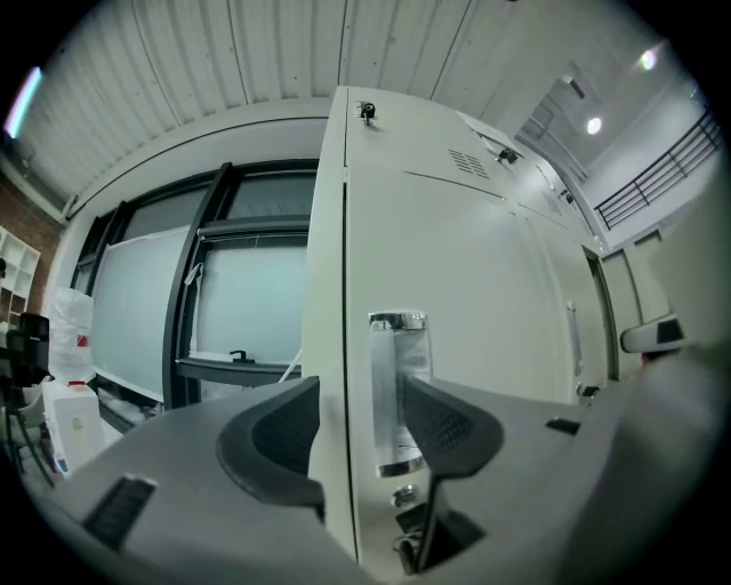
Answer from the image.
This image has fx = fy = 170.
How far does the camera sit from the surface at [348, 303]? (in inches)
5.2 inches.
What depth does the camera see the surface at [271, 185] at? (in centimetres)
120.7 centimetres.
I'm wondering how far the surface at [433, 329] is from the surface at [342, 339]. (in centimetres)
7.8 centimetres.
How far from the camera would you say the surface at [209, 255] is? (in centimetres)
89.6 centimetres.
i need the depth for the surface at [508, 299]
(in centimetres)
15.4 centimetres.
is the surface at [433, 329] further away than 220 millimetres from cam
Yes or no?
No.
